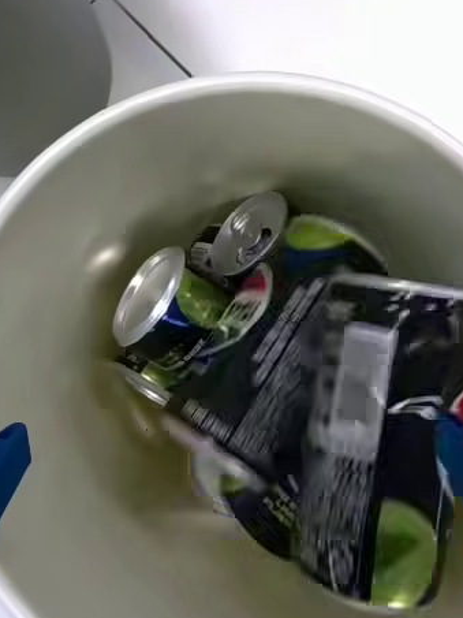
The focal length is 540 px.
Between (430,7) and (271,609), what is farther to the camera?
(430,7)

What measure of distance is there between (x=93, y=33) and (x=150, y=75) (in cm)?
6.1

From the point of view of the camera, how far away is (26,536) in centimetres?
19.4

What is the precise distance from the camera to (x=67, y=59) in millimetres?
306

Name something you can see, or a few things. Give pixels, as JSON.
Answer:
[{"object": "can", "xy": [344, 428]}]

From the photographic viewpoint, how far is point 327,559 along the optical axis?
17.7cm

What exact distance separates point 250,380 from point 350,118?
101 millimetres

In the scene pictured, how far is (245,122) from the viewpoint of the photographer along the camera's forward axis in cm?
19.2

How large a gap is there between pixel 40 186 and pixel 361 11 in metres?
0.319

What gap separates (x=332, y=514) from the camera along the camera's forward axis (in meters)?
0.177

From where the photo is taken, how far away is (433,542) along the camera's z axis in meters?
0.166

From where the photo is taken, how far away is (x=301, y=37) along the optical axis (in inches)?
15.31

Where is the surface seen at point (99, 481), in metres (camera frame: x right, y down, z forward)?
(-0.061, 0.079, 0.249)

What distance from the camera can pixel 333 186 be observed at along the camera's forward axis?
238 millimetres

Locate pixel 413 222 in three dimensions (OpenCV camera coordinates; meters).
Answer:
(0.074, -0.035, 0.217)

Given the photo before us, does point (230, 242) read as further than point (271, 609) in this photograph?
Yes

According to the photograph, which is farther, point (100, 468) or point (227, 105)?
point (100, 468)

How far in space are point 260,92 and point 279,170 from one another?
0.246 feet
